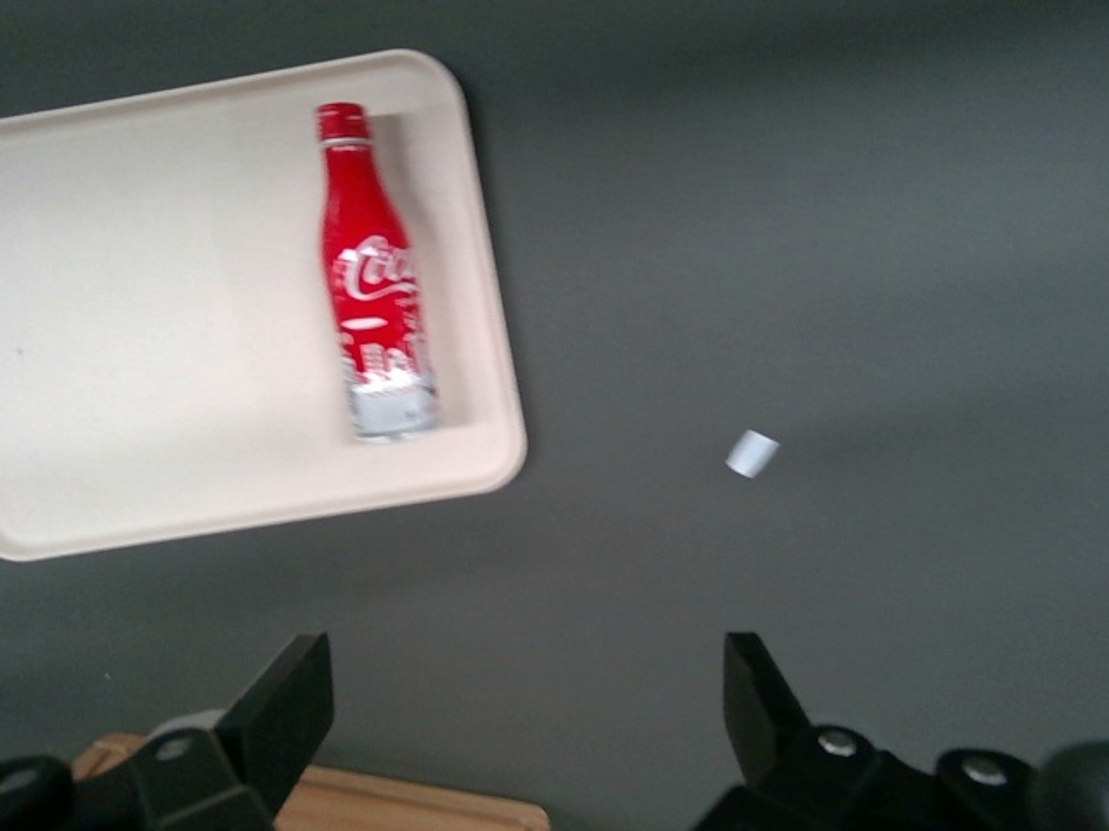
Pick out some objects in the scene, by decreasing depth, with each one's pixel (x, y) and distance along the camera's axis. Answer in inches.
- small white paper piece: [752, 450]; 17.3 in
- white plastic tray: [170, 367]; 16.6 in
- red Coca-Cola bottle: [368, 262]; 14.4 in

